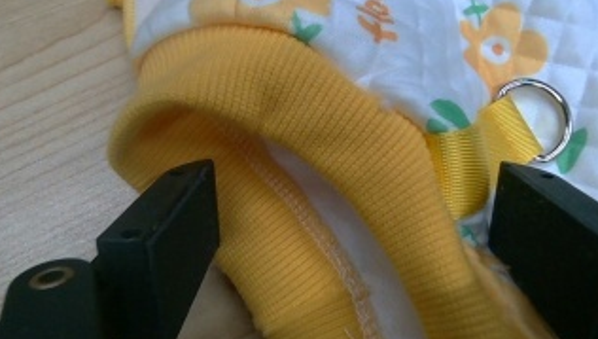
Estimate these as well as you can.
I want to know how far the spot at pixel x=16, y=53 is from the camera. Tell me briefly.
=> It's 0.125 m away.
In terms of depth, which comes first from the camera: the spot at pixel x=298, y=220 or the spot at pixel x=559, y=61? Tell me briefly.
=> Going with the spot at pixel x=298, y=220.
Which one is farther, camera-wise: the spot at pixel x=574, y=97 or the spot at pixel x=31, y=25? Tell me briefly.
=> My answer is the spot at pixel x=31, y=25.
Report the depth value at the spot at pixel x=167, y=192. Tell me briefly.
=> Depth: 0.072 m.
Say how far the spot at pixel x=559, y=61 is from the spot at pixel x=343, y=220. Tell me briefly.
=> approx 0.085 m
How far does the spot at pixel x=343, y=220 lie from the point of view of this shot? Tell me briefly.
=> 0.082 m or so.
